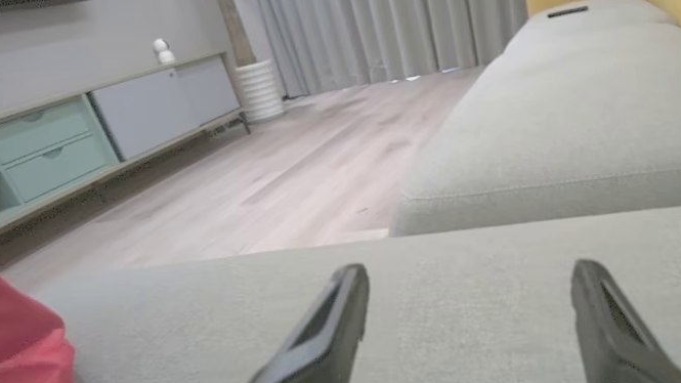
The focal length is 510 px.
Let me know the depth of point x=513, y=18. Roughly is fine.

Approximately 3.4 metres.

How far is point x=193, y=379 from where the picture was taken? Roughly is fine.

Approximately 0.3 metres.

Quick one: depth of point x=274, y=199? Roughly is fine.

Approximately 1.9 metres.

